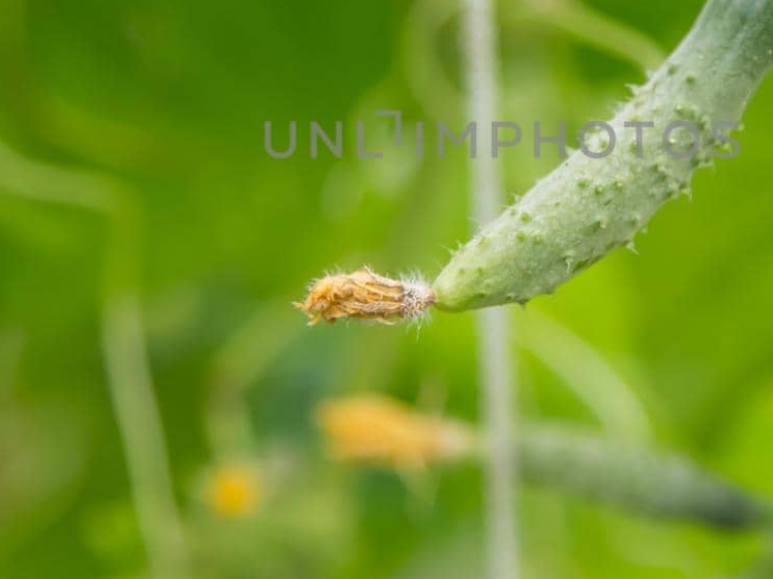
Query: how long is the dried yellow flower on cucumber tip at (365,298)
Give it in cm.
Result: 1.4 cm
